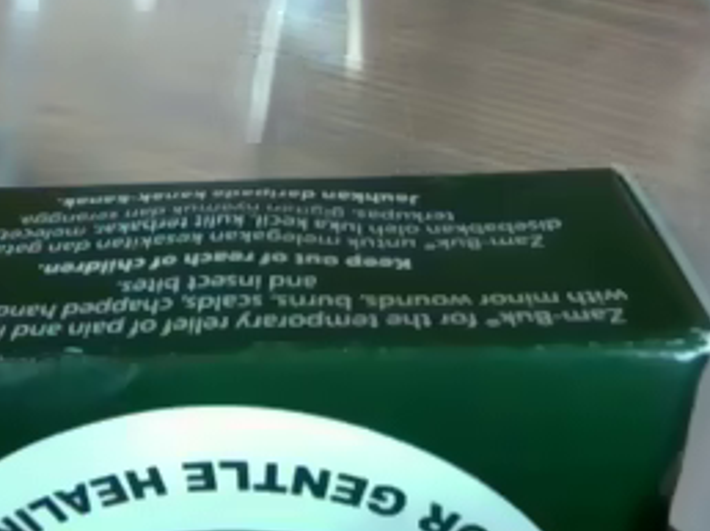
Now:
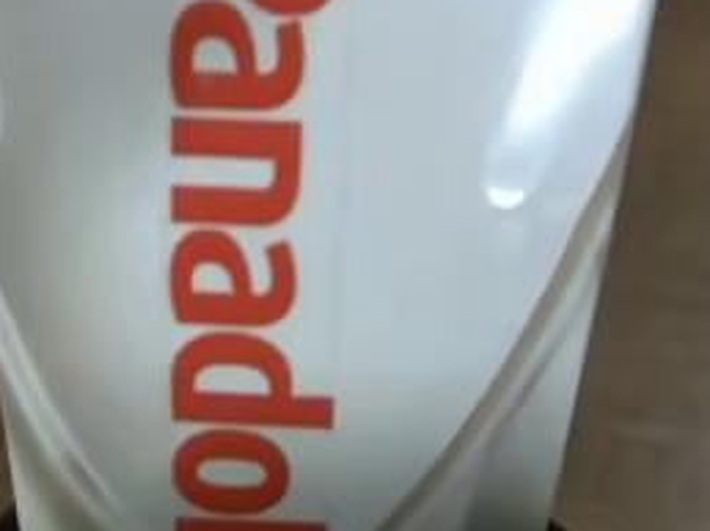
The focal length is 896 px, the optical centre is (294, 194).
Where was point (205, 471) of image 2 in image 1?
out of view
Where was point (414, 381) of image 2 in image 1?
out of view
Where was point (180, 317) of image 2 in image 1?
out of view
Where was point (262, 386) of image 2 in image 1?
out of view
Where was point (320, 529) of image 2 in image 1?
out of view
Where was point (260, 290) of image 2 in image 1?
out of view
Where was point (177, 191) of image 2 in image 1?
out of view
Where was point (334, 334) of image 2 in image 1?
out of view
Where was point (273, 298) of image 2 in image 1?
out of view
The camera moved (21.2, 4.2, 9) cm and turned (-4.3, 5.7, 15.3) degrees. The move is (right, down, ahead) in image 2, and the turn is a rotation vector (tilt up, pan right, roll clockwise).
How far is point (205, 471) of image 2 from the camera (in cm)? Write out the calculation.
Match in image 1: out of view, so can't triangulate
Depth ≈ 6.7 cm
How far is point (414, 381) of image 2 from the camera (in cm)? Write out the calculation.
Match in image 1: out of view, so can't triangulate
Depth ≈ 6.4 cm
